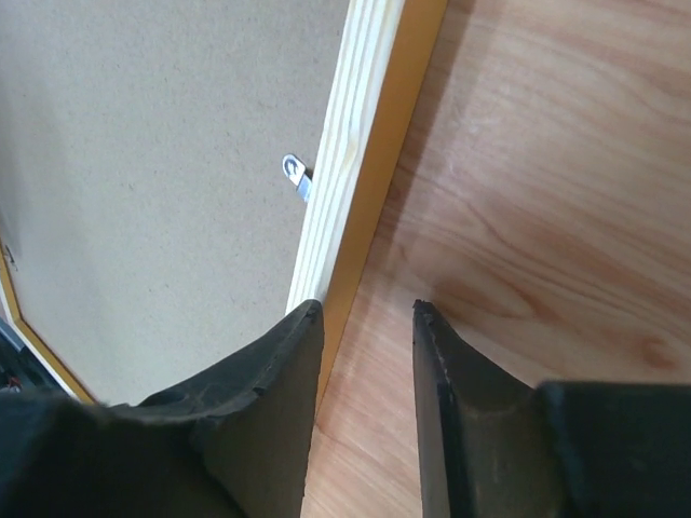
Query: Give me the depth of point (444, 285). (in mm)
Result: Approximately 141 mm.
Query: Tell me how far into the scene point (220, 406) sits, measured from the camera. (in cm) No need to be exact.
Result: About 7 cm from the camera.
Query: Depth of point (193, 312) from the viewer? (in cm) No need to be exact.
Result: Roughly 25 cm.
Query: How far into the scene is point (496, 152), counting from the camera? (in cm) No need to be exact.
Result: About 11 cm.
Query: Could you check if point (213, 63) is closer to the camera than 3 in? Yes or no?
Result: No
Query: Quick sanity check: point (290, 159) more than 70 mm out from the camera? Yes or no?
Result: Yes
